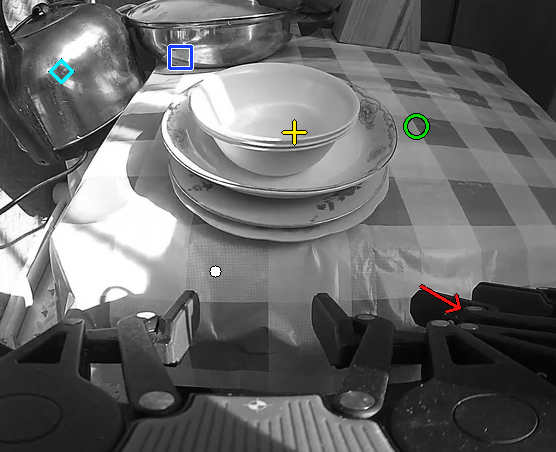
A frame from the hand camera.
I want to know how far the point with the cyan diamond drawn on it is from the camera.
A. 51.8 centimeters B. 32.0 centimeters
B
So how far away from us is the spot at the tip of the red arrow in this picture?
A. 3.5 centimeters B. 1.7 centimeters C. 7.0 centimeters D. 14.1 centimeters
D
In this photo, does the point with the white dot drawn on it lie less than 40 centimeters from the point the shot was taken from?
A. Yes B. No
A
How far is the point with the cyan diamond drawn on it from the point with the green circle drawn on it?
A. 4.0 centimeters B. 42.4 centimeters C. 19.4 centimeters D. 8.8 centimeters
B
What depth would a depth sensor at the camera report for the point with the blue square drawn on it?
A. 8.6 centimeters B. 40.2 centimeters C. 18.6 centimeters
B
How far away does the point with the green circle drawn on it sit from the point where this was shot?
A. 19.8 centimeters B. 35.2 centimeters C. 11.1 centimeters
B
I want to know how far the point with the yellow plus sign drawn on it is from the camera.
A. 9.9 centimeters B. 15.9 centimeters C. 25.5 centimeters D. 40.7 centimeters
C
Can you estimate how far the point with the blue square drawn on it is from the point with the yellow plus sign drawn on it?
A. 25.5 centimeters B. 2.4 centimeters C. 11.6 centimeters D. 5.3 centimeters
A
